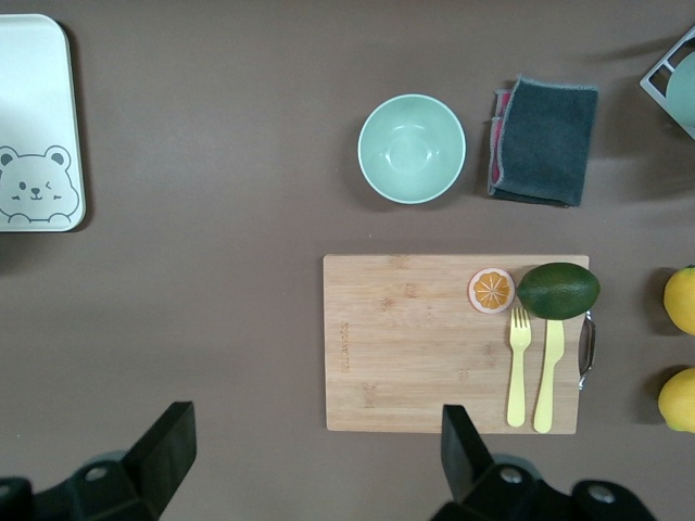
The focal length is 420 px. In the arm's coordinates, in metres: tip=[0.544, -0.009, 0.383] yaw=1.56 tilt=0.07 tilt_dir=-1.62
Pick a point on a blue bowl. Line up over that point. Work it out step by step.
Blue bowl: at (411, 145)
Where the gripper would land: (359, 275)
Gap right in the picture ≈ 0.065 m
Gap up in the picture ≈ 0.160 m
Picture right, in the arm's axes = (cos(yaw), sin(yaw)) = (cos(1.56), sin(1.56)) = (0.011, 1.000)
Picture up, in the arm's axes = (-sin(yaw), cos(yaw)) = (-1.000, 0.011)
Move = gap right × picture right + gap up × picture up = 0.065 × (0.011, 1.000) + 0.160 × (-1.000, 0.011) = (-0.159, 0.067) m
Target = tip + move = (0.544, -0.009) + (-0.159, 0.067) = (0.385, 0.058) m
Distance to move = √((-0.159)² + 0.067²) = 0.173 m
Lined up already (within 0.02 m)? 0.173 ≥ 0.02, so no
